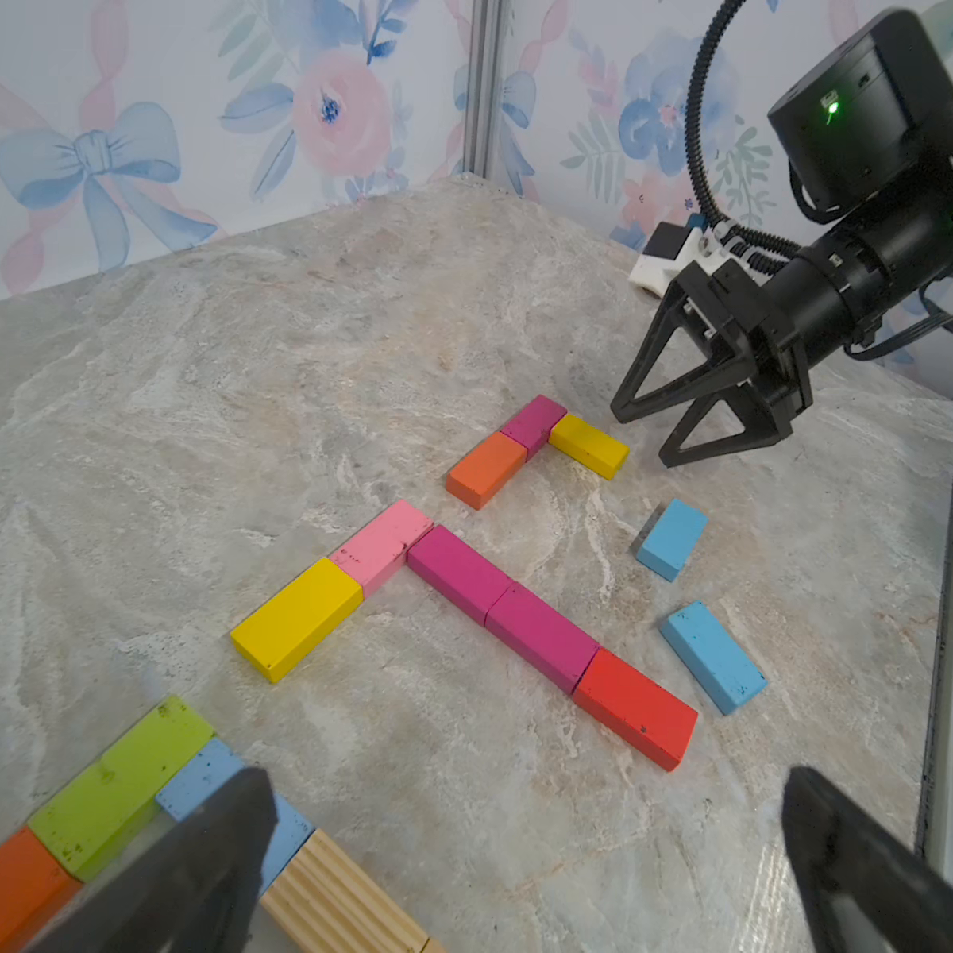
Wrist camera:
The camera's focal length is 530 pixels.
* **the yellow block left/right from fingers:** 4.6 cm right.
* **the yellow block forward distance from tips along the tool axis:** 31.7 cm.
